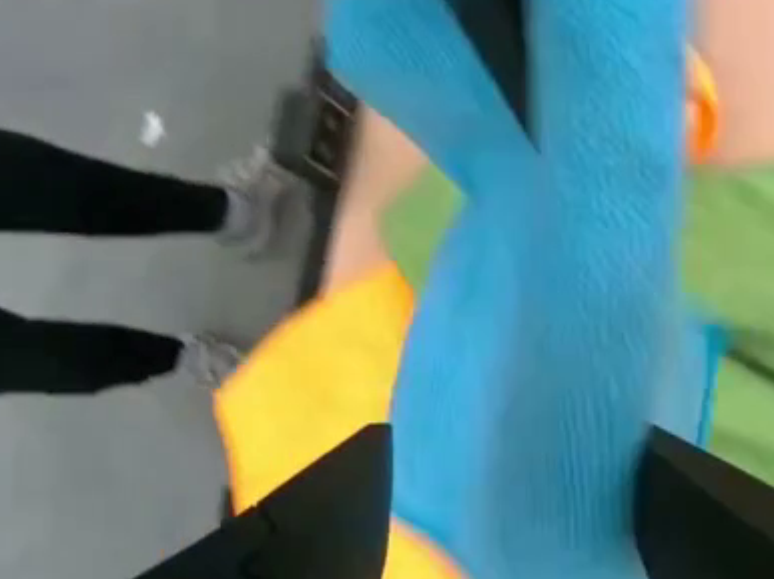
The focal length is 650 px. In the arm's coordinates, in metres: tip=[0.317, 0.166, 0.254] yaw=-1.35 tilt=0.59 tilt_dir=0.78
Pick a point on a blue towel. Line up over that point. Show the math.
Blue towel: pixel (550, 315)
Going straight down, the gripper lands at: (518, 446)
Offset right in the image ~ 0.008 m
Offset up in the image ~ 0.021 m
Image right, in the arm's axes = (cos(yaw), sin(yaw)) = (cos(-1.35), sin(-1.35)) = (0.219, -0.976)
Image up, in the arm's axes = (-sin(yaw), cos(yaw)) = (0.976, 0.219)
Move = offset right * image right + offset up * image up = 0.008 * (0.219, -0.976) + 0.021 * (0.976, 0.219) = (0.022, -0.003) m
Target = tip + move = (0.317, 0.166) + (0.022, -0.003) = (0.339, 0.163) m
Length of the move = sqrt(0.022**2 + (-0.003)**2) = 0.022 m
Lined up before moving (within 0.02 m)? 0.022 >= 0.02, so no
